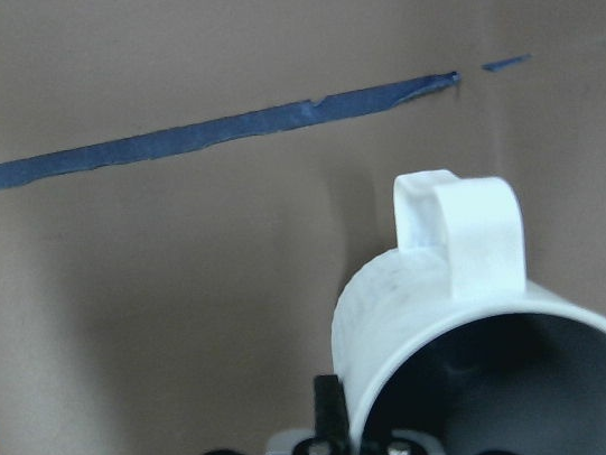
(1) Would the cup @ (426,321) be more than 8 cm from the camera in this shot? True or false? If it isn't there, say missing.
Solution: True
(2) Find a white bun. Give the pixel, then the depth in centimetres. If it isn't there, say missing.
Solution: missing
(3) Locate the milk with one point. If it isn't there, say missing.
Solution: missing
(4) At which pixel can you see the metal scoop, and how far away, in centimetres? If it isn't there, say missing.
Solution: missing
